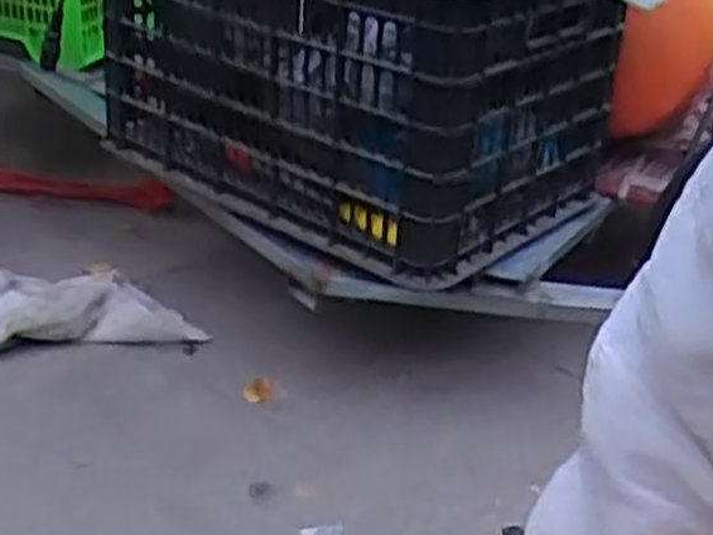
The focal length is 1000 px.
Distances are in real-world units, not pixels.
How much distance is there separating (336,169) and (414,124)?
4.84 inches

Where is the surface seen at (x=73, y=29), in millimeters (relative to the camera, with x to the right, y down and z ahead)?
(-411, -346, 1451)

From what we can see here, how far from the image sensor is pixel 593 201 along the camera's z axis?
110.2 cm

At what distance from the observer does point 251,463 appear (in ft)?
3.003

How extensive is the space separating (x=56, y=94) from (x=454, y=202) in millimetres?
612

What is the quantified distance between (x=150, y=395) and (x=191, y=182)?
22.4 centimetres

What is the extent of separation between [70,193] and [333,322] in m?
0.458

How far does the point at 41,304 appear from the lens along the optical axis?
1081 millimetres

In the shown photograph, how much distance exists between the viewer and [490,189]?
3.068ft

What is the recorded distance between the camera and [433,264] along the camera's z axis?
0.908m

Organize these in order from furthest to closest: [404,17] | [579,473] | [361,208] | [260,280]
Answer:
1. [260,280]
2. [361,208]
3. [404,17]
4. [579,473]

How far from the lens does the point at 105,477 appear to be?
877mm

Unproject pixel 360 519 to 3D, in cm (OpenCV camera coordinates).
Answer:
(0.3, 21.7, 87.4)

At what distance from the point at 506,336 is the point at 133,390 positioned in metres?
0.421

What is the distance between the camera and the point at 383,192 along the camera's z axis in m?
0.897

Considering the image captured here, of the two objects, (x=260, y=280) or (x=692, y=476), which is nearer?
(x=692, y=476)

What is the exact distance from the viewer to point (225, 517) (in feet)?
2.791

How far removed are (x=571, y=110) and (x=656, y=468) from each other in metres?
0.680

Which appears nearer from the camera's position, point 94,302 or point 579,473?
point 579,473

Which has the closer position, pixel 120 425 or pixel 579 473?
pixel 579 473

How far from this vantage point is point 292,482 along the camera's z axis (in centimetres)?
89.8

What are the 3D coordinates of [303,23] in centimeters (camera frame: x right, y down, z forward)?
(-4.8, -22.0, 89.7)

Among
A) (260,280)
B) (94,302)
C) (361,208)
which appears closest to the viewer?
(361,208)
